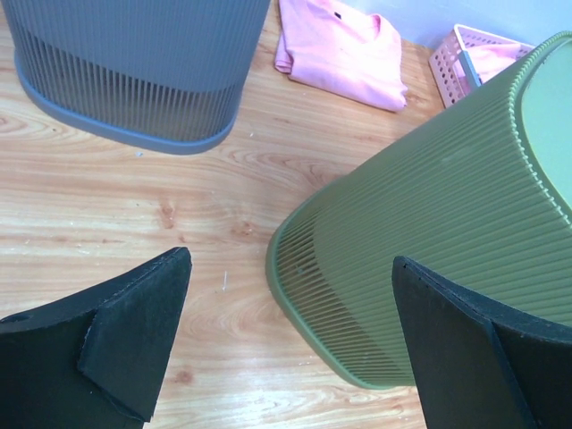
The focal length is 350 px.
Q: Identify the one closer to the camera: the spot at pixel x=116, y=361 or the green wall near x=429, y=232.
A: the spot at pixel x=116, y=361
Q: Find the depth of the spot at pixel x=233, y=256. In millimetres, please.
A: ~403 mm
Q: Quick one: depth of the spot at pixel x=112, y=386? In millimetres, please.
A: ~87 mm
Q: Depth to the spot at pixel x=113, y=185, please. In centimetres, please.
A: ~37.6 cm
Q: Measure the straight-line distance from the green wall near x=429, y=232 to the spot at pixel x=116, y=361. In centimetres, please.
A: ~19.2 cm
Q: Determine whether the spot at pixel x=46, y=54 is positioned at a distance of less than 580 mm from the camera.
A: yes
